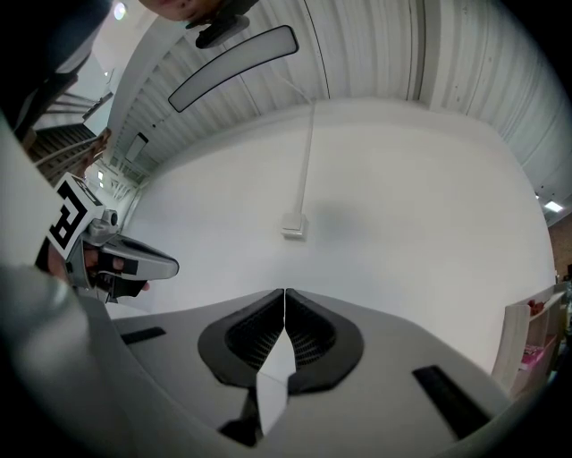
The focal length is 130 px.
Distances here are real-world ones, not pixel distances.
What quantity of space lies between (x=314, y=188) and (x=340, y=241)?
261 mm

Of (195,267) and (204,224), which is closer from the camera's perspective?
(195,267)

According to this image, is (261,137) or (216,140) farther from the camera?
(216,140)

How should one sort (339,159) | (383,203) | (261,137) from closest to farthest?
(383,203)
(339,159)
(261,137)

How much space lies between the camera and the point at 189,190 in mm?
954

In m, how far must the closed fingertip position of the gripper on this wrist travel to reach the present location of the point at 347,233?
0.413

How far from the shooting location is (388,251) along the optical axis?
0.386 metres

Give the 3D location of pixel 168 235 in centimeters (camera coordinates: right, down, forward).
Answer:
(-92.1, 7.5, 83.1)

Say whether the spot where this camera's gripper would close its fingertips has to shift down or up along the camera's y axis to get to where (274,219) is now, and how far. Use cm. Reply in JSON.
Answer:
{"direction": "up", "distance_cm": 8.1}

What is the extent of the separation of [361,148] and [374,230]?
0.442 meters

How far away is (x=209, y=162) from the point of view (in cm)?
102.0

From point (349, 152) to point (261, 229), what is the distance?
0.570m

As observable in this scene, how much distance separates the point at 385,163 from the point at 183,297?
1.232m

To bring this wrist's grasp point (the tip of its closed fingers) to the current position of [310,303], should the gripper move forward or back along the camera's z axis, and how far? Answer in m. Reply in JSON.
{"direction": "back", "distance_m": 0.027}

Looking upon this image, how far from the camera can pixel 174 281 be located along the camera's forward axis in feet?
2.095

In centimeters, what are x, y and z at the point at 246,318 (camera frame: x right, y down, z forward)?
(-2.3, 5.1, 6.3)

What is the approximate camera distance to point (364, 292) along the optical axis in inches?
14.44

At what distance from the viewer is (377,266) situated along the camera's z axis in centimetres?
38.2

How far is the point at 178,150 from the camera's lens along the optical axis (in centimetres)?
165.2

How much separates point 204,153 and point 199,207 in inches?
30.85

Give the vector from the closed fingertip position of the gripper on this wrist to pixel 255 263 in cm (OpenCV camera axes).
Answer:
(-12.5, 9.9, 41.7)

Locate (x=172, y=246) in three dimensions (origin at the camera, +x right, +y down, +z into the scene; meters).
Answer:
(-0.815, 0.144, 0.765)

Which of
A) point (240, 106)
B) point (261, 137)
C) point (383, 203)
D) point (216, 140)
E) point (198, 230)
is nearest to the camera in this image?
point (383, 203)

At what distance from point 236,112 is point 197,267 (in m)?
1.499

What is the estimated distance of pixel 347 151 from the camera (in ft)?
1.937

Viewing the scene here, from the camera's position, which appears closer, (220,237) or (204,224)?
(220,237)

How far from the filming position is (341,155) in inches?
23.29
